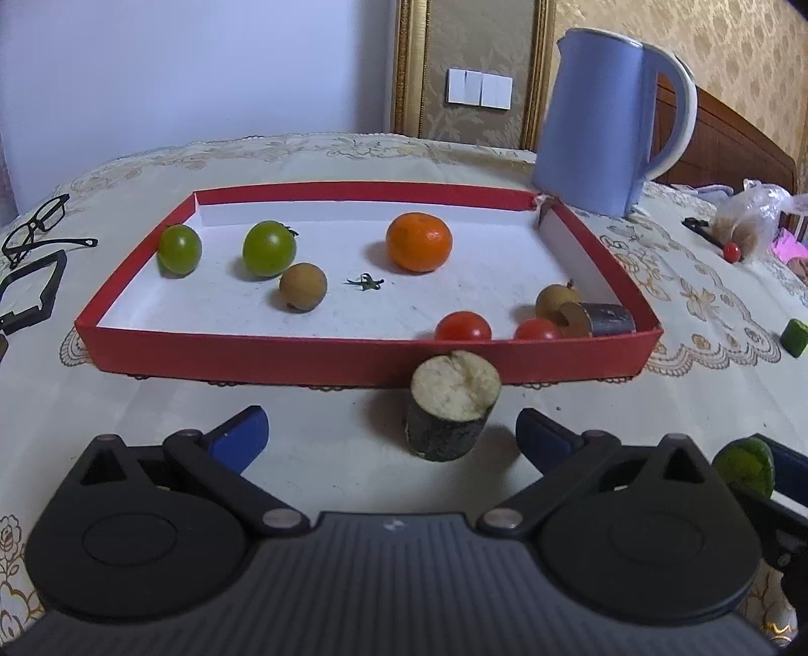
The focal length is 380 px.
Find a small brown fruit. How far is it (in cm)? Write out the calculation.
Position in the image: (304, 285)
Edge pixels: (282, 276), (324, 296)
Size in the image = √((324 - 282)² + (296 - 276)²) = 47 px
True size ≈ 2.6 cm
Distance from the camera = focal length × true size / size in the image = 380 × 2.6 / 47 = 21.0 cm
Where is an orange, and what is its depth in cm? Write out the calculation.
Position in the image: (419, 240)
Edge pixels: (387, 232), (449, 253)
Size in the image = √((449 - 387)² + (253 - 232)²) = 65 px
True size ≈ 4.3 cm
Distance from the camera = focal length × true size / size in the image = 380 × 4.3 / 65 = 25.1 cm
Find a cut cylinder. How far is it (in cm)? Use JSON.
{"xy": [455, 388], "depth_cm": 13.8}
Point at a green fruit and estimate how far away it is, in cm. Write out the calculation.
Position in the image: (270, 247)
Edge pixels: (247, 269), (288, 229)
Size in the image = √((288 - 247)² + (269 - 229)²) = 57 px
True size ≈ 3.6 cm
Distance from the camera = focal length × true size / size in the image = 380 × 3.6 / 57 = 24.0 cm
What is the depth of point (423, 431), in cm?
13.6
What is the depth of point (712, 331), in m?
0.223
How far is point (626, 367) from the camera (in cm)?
17.5
